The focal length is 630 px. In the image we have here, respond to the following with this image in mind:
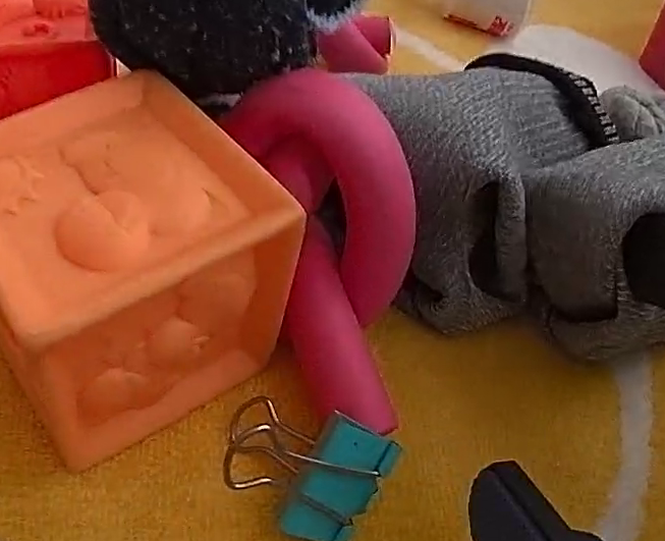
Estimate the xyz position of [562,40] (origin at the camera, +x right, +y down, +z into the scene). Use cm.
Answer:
(12.8, -12.1, 30.6)

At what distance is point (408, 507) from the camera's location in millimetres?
131

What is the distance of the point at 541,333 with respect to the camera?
171 mm

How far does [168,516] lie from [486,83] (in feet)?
0.425

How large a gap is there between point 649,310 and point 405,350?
0.063 m

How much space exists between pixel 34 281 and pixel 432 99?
0.322ft

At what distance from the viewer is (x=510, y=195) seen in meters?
0.138

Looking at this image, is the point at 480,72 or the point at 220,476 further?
the point at 480,72

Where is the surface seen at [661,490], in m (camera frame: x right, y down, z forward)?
(0.092, 0.058, 0.147)

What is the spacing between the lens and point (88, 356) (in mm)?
95

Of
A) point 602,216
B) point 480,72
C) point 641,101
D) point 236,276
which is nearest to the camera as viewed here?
point 236,276

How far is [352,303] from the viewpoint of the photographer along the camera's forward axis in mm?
141

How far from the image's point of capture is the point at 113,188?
0.106 meters

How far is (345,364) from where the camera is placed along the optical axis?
13.3 centimetres

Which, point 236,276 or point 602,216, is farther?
point 602,216

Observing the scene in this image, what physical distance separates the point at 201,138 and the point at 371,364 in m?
0.060

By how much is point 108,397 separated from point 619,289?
4.49 inches

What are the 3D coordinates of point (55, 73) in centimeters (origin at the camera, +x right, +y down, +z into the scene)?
(-6.7, -5.0, 13.8)

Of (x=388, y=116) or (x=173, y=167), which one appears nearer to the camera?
(x=173, y=167)

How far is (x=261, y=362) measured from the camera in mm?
141

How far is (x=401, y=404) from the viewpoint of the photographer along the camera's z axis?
14.8cm

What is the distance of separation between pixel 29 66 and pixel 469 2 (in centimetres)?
20.8

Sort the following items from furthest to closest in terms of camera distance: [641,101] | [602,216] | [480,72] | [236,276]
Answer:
[641,101] > [480,72] > [602,216] > [236,276]
